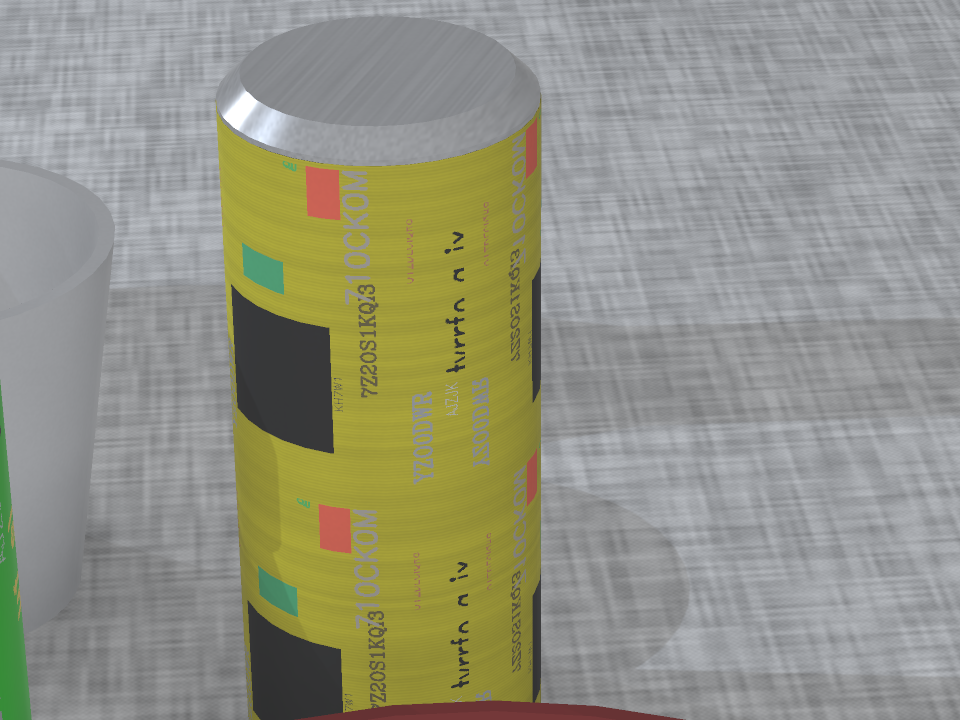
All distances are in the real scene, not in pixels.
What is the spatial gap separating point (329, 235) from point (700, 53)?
374mm

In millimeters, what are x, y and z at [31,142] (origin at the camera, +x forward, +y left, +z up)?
(813, 115, 56)

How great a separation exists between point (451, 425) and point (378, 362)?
0.059 ft

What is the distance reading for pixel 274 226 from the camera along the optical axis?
506 mm

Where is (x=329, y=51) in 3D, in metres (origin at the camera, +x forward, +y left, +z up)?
(0.522, 0.025, 0.051)

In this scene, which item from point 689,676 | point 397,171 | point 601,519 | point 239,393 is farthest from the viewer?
point 601,519

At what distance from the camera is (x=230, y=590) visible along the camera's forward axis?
0.63 meters

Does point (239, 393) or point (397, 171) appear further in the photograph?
point (239, 393)

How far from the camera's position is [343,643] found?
1.766 ft

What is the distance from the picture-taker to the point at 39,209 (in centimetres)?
62.1

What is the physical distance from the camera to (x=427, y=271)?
0.51 meters

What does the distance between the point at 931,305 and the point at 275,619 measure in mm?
238

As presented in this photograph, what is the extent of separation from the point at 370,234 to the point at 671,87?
1.150ft

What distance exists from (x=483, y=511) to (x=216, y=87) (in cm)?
33.4

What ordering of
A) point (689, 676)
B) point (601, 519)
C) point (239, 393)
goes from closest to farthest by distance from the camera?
point (239, 393) < point (689, 676) < point (601, 519)

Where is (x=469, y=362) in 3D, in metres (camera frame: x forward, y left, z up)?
(0.516, 0.002, 0.000)

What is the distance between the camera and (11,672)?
19.16 inches

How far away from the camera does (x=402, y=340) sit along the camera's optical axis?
1.672 ft

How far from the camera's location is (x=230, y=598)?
62.3cm

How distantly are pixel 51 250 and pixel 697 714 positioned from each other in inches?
6.13

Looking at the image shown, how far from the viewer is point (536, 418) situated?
1.769 ft

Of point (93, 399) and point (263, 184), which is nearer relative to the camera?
point (263, 184)
